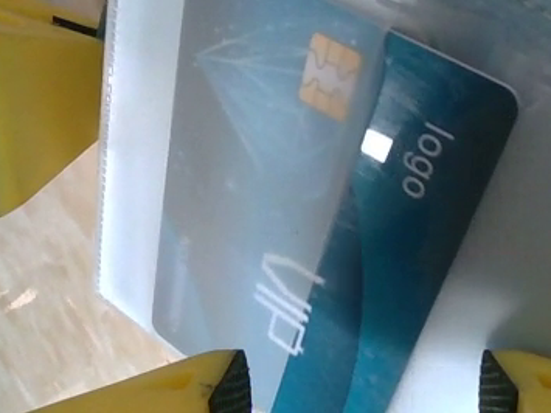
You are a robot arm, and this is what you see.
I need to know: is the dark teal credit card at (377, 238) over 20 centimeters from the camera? no
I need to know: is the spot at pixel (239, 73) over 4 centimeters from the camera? yes
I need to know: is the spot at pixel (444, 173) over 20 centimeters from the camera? no
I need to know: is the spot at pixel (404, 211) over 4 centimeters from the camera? yes
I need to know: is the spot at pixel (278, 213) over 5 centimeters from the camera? yes
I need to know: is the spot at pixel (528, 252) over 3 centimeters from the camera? yes
